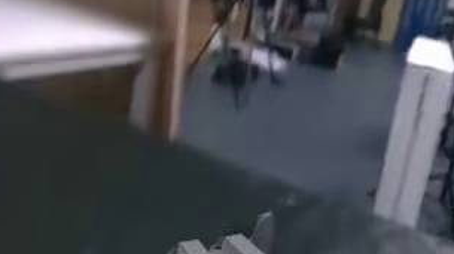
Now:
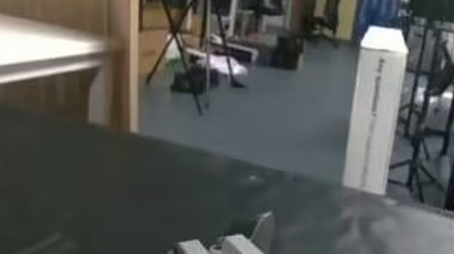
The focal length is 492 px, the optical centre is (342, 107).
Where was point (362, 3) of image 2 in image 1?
[407, 7]
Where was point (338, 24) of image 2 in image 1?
[381, 26]
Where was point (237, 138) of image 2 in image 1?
[272, 136]
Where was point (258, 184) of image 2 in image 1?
[295, 207]
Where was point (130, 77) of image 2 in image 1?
[174, 71]
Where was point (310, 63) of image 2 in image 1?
[350, 63]
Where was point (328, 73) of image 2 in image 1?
[367, 76]
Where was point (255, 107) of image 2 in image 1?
[292, 105]
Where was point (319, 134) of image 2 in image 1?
[354, 138]
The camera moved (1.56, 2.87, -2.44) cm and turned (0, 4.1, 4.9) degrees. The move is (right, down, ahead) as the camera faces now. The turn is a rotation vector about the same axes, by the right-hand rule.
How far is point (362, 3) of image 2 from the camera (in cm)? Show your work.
In image 1: (407, 7)
Lens distortion: small
Corrected for the turn = (407, 7) rotated by (0, -4.1, -4.9) degrees = (363, 4)
Disparity in x = 363 - 362 = 1 px, too small to triangulate
Depth: about 709.1 cm
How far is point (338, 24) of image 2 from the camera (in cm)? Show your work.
In image 1: (381, 26)
Lens distortion: small
Corrected for the turn = (381, 26) rotated by (0, -4.1, -4.9) degrees = (339, 25)
Disparity in x = 339 - 338 = 1 px, too small to triangulate
Depth: about 718.2 cm
